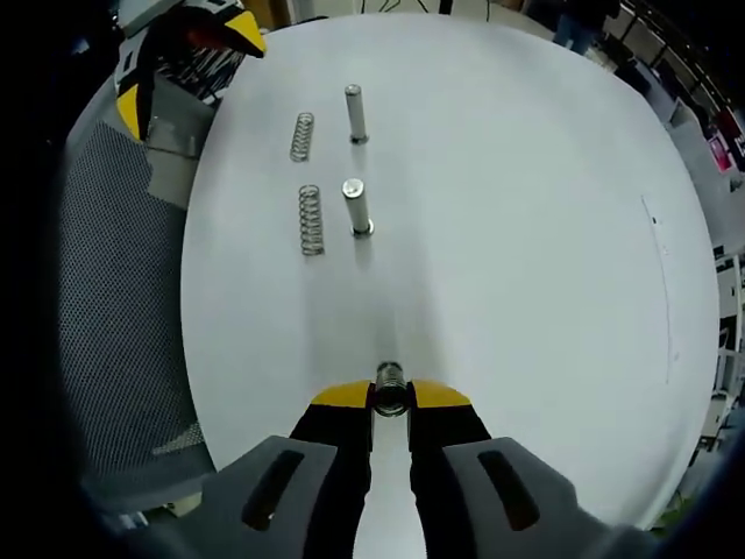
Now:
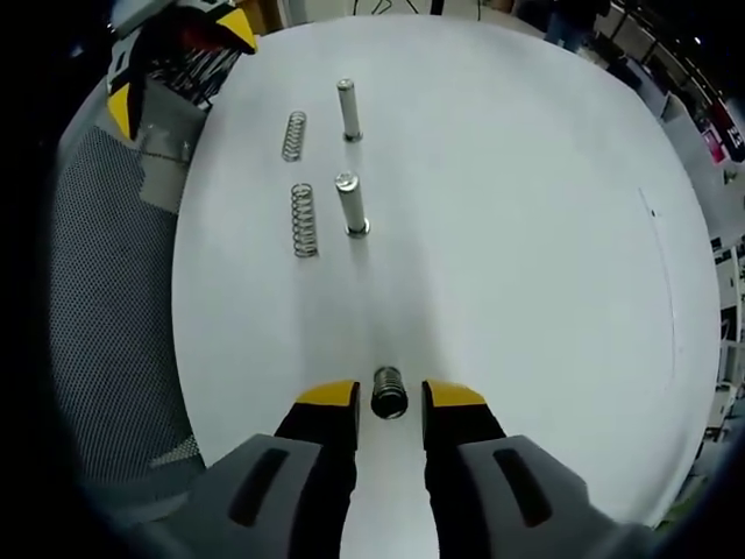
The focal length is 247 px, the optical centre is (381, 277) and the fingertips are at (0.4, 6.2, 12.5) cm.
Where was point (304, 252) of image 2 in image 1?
[311, 251]
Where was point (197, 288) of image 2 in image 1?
[206, 283]
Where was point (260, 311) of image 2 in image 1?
[268, 307]
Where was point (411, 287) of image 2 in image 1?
[413, 285]
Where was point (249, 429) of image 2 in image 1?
[260, 427]
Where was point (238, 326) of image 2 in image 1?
[246, 322]
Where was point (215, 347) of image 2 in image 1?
[224, 343]
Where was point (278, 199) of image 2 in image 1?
[286, 199]
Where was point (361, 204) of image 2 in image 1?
[366, 207]
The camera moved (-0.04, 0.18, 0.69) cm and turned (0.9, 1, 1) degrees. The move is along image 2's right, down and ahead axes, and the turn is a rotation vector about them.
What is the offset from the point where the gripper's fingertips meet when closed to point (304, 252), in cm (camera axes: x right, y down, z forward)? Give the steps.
In image 1: (311, 251)
Lens distortion: small
Without the rotation = (311, 251) rotated by (-0.9, -1, -1) degrees = (306, 256)
Shift in y = 256 − 252 = 4 px, too small to triangulate
Estimated depth ≈ 16.4 cm
Right of the camera ≈ -5.3 cm
Down from the camera ≈ -1.7 cm
From the fingertips = (right, down, depth) − fingertips = (-5.3, -1.7, 16.4) − (0.4, 6.2, 12.5) = (-5.7, -7.9, 3.9) cm
Is that point where the fingertips would close? no
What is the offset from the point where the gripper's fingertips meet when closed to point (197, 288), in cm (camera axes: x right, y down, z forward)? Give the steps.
In image 1: (206, 283)
Lens distortion: too large to triangulate
Estimated depth ≈ 15.9 cm
Right of the camera ≈ -14.9 cm
Down from the camera ≈ 0.9 cm
From the fingertips = (right, down, depth) − fingertips = (-14.9, 0.9, 15.9) − (0.4, 6.2, 12.5) = (-15.3, -5.3, 3.4) cm
Is that point where the fingertips would close? no
